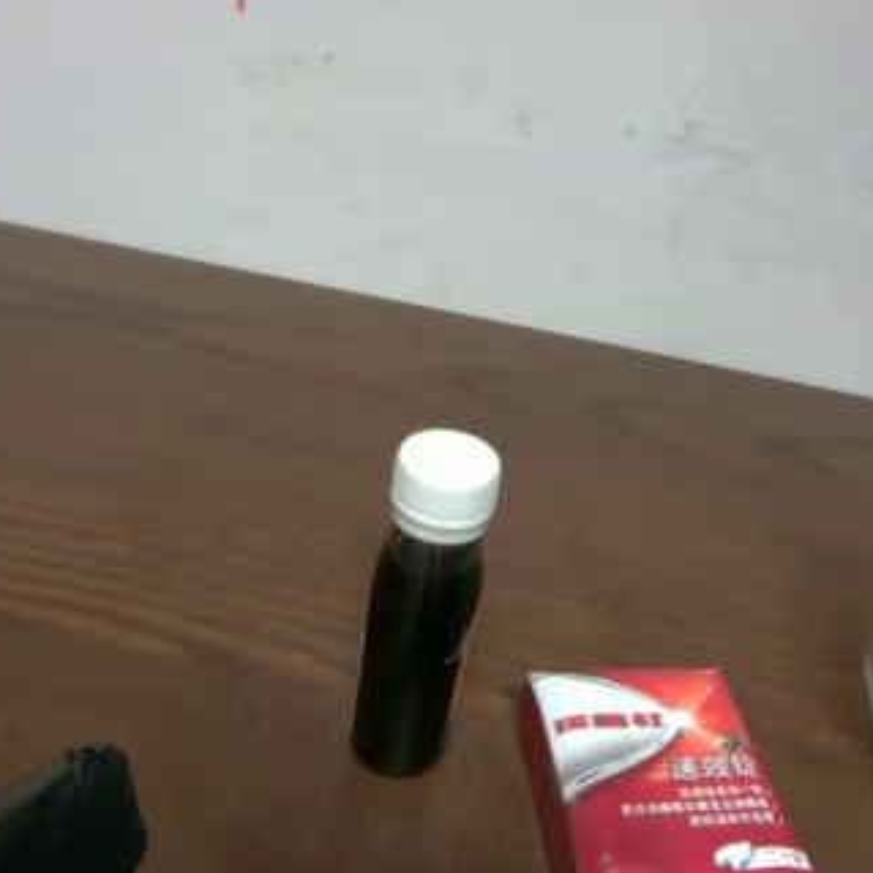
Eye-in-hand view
<question>distance camera the red carton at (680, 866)
Reply in plain English.</question>
<answer>Approximately 240 millimetres.</answer>
<question>Shift the hand to face the red carton: how much over and up or down? Reply in plain English.</question>
<answer>Needs 39 millimetres to the right and 130 millimetres down to point at the red carton.</answer>
<question>How far must the jaws travel forward to reach the level of the dark bottle? Reply in plain English.</question>
<answer>140 millimetres forward.</answer>
<question>lateral offset of the dark bottle from the end effector's fingertips. Reply in plain English.</question>
<answer>32 millimetres to the left to line up with the dark bottle.</answer>
